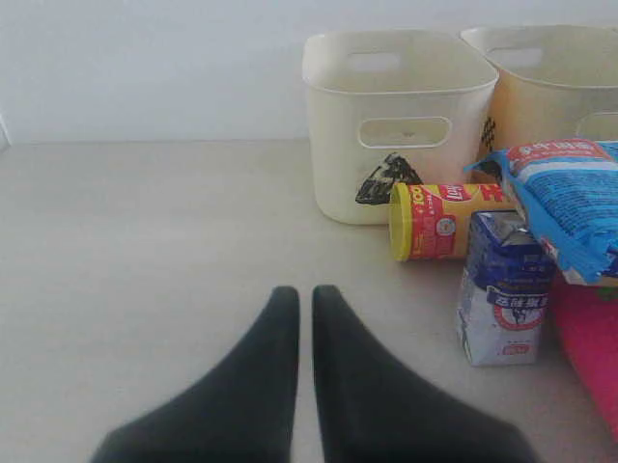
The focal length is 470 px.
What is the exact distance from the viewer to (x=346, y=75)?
0.638 metres

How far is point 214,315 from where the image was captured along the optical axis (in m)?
0.400

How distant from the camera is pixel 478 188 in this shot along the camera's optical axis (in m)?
0.422

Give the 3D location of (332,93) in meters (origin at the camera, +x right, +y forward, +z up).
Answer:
(0.022, 0.409, 0.101)

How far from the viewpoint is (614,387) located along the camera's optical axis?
0.270m

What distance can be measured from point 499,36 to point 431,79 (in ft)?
0.313

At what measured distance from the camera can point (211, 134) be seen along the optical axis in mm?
701

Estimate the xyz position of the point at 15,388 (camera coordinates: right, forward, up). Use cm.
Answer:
(-20.9, 34.4, -12.8)

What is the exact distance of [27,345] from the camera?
0.378 meters

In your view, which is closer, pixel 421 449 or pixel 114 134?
pixel 421 449

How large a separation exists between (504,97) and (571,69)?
210 millimetres

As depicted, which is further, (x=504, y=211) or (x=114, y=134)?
(x=114, y=134)

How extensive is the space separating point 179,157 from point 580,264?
54.3 centimetres

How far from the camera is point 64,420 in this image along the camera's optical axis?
32.3cm

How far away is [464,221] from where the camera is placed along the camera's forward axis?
401 millimetres

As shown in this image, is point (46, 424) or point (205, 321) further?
point (205, 321)

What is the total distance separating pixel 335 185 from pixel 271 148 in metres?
0.228

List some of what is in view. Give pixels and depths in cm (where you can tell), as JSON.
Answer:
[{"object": "white carton", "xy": [505, 289], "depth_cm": 30.7}, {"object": "triangle bin", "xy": [386, 145]}, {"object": "yellow tube", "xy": [448, 219], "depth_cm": 40.2}]
